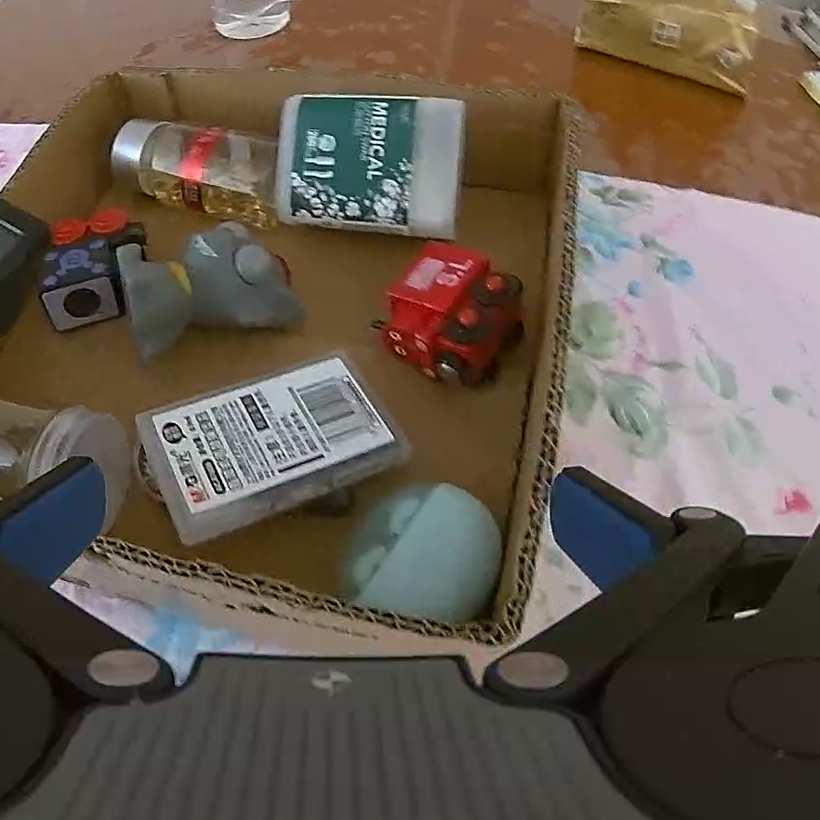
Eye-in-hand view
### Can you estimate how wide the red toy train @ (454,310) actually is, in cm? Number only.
5.0

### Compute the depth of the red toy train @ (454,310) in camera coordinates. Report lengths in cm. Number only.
26.2

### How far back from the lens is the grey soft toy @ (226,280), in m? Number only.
0.275

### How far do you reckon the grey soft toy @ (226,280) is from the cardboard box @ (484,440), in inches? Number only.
4.7

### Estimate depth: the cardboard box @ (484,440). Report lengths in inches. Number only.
10.1

